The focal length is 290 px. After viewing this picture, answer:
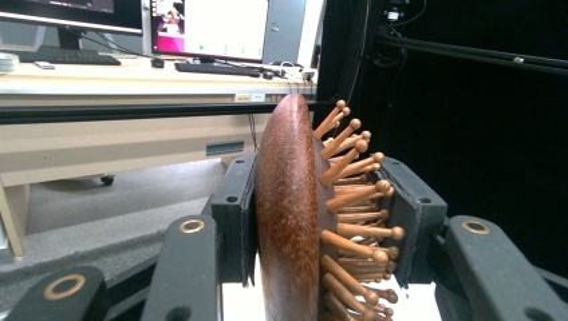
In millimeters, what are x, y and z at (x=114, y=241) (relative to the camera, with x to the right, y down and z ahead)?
(-778, 370, 1321)

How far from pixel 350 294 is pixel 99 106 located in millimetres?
985

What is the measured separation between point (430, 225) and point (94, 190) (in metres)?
1.922

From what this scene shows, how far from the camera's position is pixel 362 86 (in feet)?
4.497

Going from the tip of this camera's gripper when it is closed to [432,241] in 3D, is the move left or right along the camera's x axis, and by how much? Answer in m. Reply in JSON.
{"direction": "right", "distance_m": 0.030}

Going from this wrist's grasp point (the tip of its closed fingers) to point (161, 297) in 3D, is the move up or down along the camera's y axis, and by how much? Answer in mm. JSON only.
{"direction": "down", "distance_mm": 16}

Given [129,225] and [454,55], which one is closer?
[454,55]

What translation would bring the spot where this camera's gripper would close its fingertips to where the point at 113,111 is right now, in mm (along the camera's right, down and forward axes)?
(-524, -155, 753)

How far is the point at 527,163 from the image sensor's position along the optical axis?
972 mm

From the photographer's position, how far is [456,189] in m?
1.187

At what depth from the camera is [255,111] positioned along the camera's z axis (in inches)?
45.49

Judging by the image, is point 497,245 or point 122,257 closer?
point 497,245

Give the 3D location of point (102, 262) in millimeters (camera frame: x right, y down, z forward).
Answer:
(-760, 427, 1203)

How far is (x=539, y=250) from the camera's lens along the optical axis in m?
0.967

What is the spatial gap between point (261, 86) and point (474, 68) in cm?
90.9

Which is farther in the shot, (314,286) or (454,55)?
(454,55)

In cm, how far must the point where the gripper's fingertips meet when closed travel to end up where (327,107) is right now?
128.4

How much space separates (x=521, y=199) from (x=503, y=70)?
1.484 feet

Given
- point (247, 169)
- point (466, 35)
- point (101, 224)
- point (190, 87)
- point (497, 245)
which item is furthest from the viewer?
point (101, 224)

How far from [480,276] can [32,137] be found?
1.384 metres

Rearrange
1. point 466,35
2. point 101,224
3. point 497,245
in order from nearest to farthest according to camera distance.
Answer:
point 497,245 < point 466,35 < point 101,224

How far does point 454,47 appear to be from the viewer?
1.048 meters

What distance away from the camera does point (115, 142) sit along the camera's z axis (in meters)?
1.222

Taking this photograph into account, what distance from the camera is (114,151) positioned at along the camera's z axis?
1240 mm

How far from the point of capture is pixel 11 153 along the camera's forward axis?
104.0 cm

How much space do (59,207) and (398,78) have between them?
1800 mm

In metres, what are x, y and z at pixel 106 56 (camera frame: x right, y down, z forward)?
(-0.820, -0.479, 1.328)
